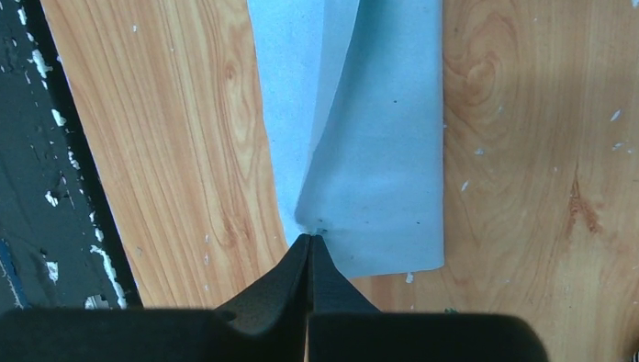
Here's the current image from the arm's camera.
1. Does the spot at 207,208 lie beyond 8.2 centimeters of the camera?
yes
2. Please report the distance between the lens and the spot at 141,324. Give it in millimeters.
around 33 millimeters
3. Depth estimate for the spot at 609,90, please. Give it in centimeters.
around 13.1 centimeters
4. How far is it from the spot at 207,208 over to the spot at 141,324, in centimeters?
around 14.9 centimeters
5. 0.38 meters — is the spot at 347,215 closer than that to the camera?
yes
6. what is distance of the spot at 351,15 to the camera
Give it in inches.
around 5.3 inches
